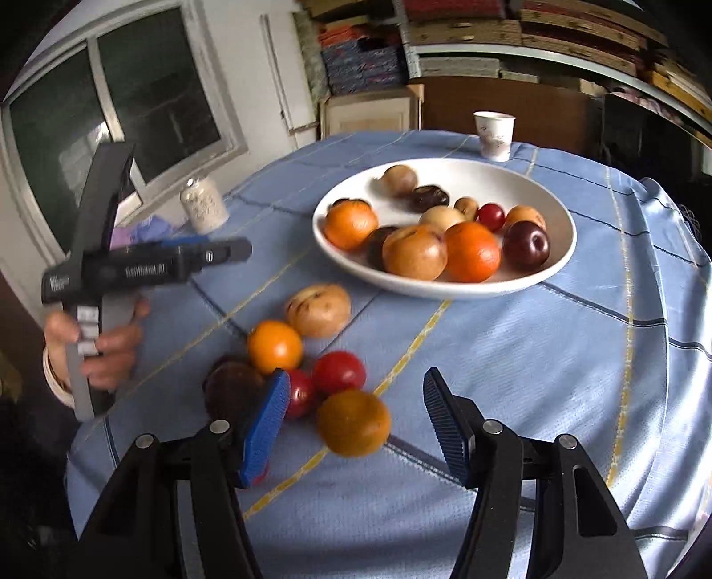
Prompt: Quick one: the tan fruit located at (416,250) narrower than 0.03 m? Write 1 for yes and 0 for no.
Response: 0

Prompt: Measured against the white oval plate located at (463,177), does the orange-brown round fruit located at (352,220) sit left or right in the frame?
Response: left

Prompt: Look at the small red tomato located at (337,370): is the white oval plate located at (463,177) to its left or its right in the photo?
Response: right

Prompt: With the white oval plate located at (463,177) as the destination, does the tan fruit located at (416,250) travel closer to the camera or farther from the camera?
Response: farther

Prompt: Image-space vertical direction needed to move the white oval plate located at (463,177) onto the small red tomato located at (337,370): up or down?
Response: down

Prompt: The orange-brown round fruit located at (352,220) stays put while the small red tomato located at (337,370) is moved to it. Is that move closer to the camera or farther from the camera?
Response: farther

Prompt: If the robot picked up the small red tomato located at (337,370) and carried it over to the tan fruit located at (416,250), would it move up or down in the image?
Response: up

